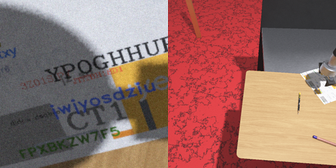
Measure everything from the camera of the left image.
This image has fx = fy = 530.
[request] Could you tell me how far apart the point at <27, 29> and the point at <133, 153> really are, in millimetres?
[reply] Approximately 61 mm.
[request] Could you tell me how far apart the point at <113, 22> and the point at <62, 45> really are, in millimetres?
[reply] Approximately 17 mm.
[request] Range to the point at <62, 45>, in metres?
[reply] I'd say 0.16 m.
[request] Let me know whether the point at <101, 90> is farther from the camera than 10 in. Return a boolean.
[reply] false
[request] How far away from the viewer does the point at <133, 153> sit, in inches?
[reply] Approximately 7 in.
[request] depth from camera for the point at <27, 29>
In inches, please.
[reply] It's 6 in away.
